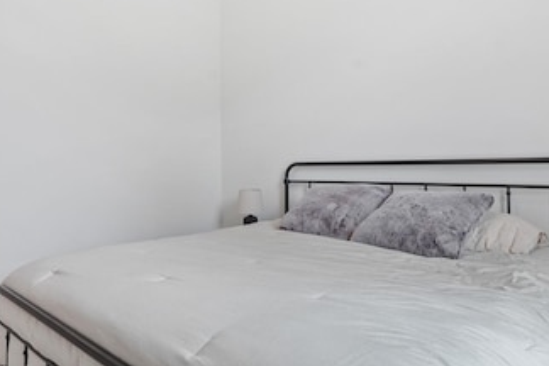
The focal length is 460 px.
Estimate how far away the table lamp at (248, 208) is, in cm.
336.5
